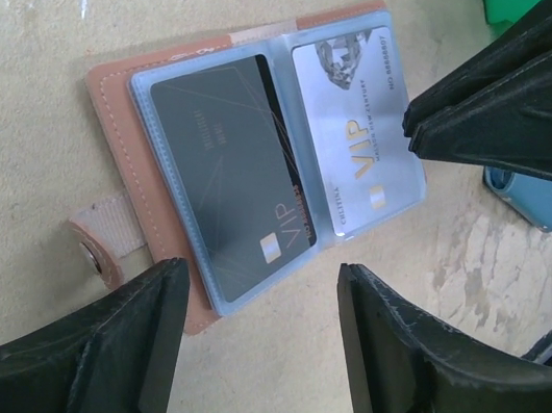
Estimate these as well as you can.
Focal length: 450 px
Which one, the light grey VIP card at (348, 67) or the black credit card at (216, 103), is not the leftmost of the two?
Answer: the light grey VIP card
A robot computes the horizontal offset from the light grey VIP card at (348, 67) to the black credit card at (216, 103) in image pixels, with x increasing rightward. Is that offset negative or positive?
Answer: negative
